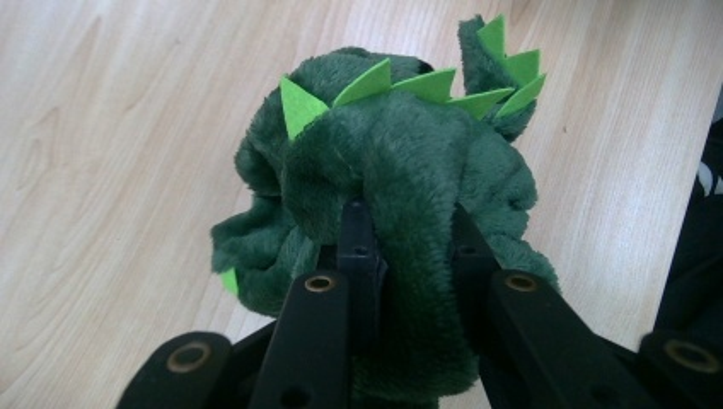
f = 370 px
[request] does the plush toy at pixel (401, 171) sit closer to the lens than point (648, 237) does
(A) No (B) Yes
[reply] (B) Yes
[request] how far is the plush toy at pixel (401, 171) from point (601, 145) in real life
(A) 67.4 cm (B) 20.6 cm (C) 37.3 cm
[reply] (B) 20.6 cm
[request] For point (688, 287) and point (159, 357), which is farther from the camera?
(A) point (688, 287) (B) point (159, 357)
[reply] (A) point (688, 287)
[request] Work out how far point (688, 287) is from point (648, 237).
(A) 18.7 cm (B) 8.6 cm
[reply] (B) 8.6 cm
[request] Distance between point (181, 258) and point (144, 271) please
(A) 3.8 cm (B) 5.6 cm (C) 2.6 cm
[reply] (C) 2.6 cm
